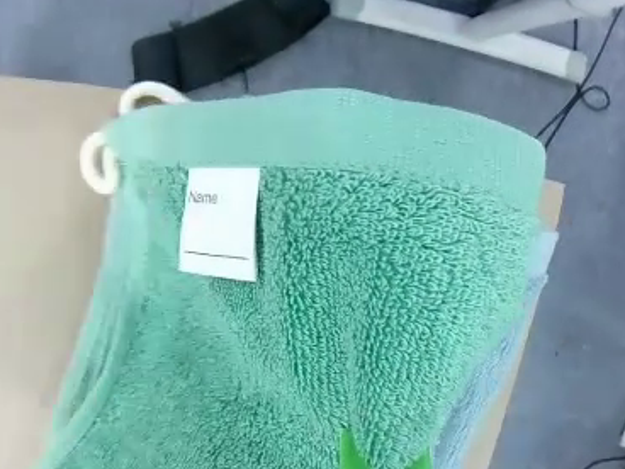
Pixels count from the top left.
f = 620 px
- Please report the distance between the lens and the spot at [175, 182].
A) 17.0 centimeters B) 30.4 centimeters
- A) 17.0 centimeters
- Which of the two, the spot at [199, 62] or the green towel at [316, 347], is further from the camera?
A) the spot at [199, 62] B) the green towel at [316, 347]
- A) the spot at [199, 62]
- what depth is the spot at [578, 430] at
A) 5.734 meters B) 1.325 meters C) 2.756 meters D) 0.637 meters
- B) 1.325 meters
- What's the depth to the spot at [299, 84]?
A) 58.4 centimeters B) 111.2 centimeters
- B) 111.2 centimeters
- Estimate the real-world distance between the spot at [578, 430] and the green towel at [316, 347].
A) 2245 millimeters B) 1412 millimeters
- B) 1412 millimeters
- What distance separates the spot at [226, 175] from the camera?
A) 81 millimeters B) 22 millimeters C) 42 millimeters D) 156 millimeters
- D) 156 millimeters
